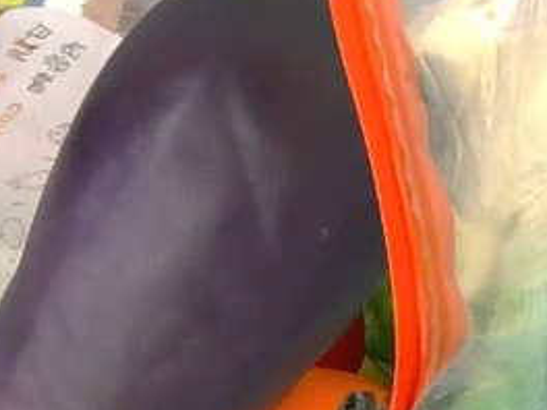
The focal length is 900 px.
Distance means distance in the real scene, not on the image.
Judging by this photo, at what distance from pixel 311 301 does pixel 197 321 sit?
0.074 feet

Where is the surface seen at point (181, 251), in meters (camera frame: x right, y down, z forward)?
(-0.017, 0.009, 0.175)

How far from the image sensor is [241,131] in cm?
17.4

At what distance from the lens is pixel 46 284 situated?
7.20 inches

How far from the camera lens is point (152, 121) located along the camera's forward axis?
6.98 inches

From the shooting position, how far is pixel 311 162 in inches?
6.89

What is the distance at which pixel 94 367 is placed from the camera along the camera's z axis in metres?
0.179

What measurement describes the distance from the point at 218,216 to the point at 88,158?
2.9 cm

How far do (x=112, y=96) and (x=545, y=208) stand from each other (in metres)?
0.096

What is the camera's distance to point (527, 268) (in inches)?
7.75

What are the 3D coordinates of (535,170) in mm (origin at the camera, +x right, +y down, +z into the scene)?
(59, -8, 199)

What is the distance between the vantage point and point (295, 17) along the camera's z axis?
7.21 inches

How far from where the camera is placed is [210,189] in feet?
0.570

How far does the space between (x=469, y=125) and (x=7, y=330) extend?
0.349ft

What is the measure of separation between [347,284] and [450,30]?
2.45 inches

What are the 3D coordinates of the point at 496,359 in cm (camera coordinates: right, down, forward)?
(5.1, 3.5, 19.6)

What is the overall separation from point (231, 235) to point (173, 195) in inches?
0.52

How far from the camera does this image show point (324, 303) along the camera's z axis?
0.181 metres
